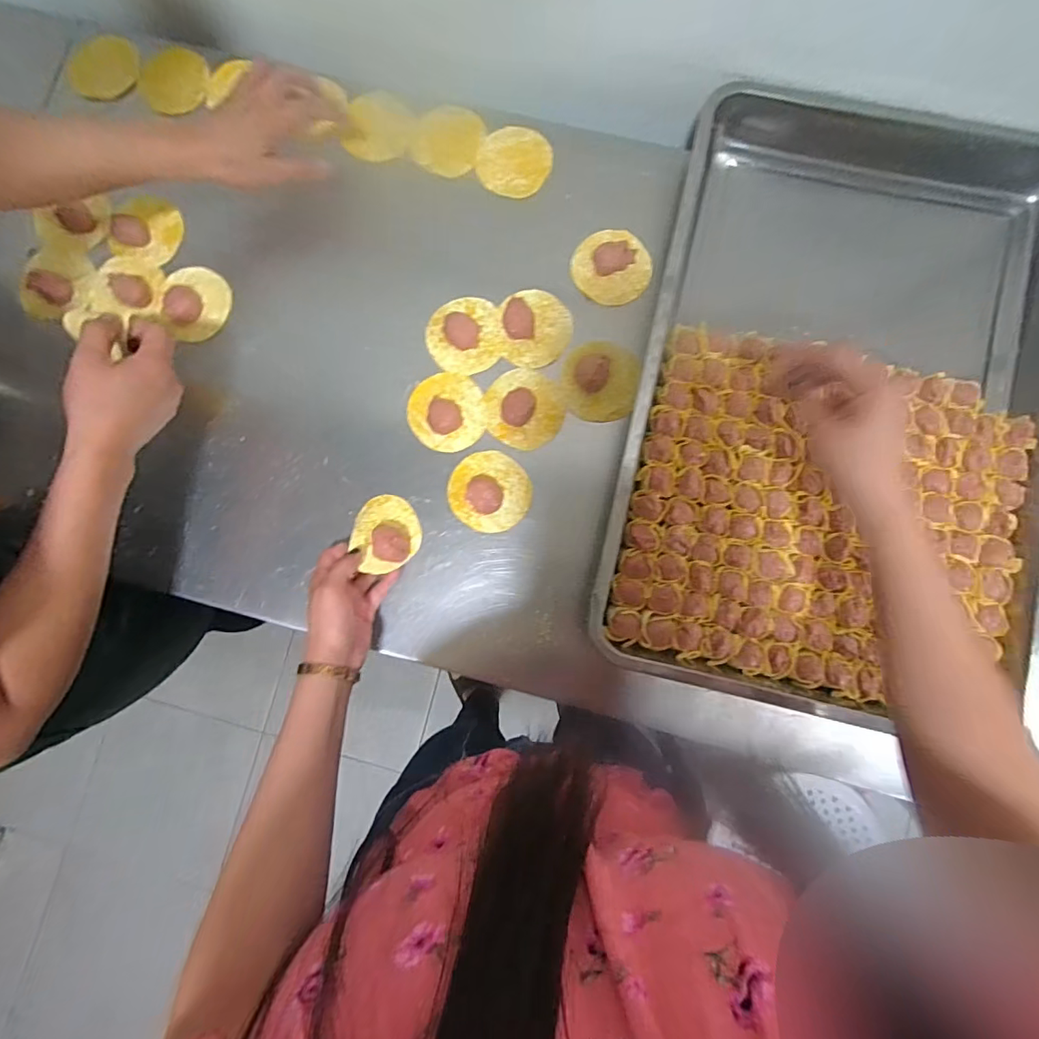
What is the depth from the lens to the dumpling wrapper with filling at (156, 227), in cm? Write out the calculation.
Edges: (109, 245), (181, 244)
True span parallel to the image plane ≈ 8.0 cm
Span in pixels = √((181 - 109)² + (245 - 244)²) = 72 px
Focal length ≈ 500 px
Depth = focal length × true span / span in pixels = 500 × 8.0 / 72 = 55.6 cm
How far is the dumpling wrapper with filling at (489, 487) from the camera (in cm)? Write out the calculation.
Edges: (447, 492), (532, 492)
True span parallel to the image plane ≈ 8.6 cm
Span in pixels = 532 - 447 = 85 px
Depth = focal length × true span / span in pixels = 500 × 8.6 / 85 = 50.6 cm
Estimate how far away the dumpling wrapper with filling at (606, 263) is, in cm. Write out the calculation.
Edges: (569, 268), (652, 268)
True span parallel to the image plane ≈ 8.8 cm
Span in pixels = 652 - 569 = 83 px
Depth = focal length × true span / span in pixels = 500 × 8.8 / 83 = 53.0 cm
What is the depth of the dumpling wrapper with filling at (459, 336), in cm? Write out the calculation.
Edges: (466, 297), (466, 376)
True span parallel to the image plane ≈ 8.3 cm
Span in pixels = 376 - 297 = 79 px
Depth = focal length × true span / span in pixels = 500 × 8.3 / 79 = 52.5 cm
